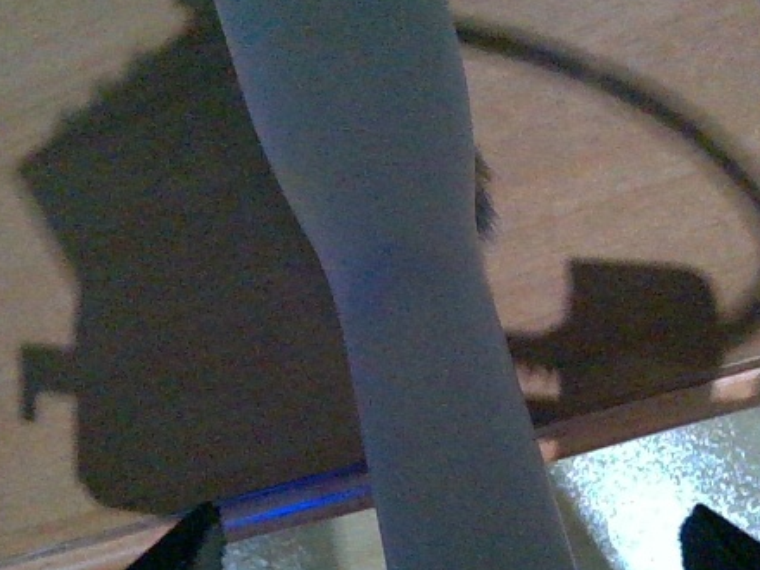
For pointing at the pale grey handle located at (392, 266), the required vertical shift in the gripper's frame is up.
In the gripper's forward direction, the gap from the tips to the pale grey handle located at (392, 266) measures 0.017 metres.
